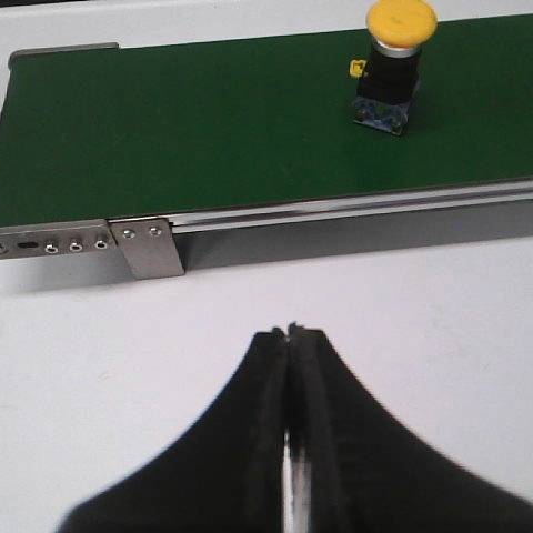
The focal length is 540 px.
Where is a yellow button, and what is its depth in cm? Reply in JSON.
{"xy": [401, 22], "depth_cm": 30.6}
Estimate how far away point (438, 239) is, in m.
0.395
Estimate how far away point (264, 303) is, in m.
0.368
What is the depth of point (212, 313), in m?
0.365
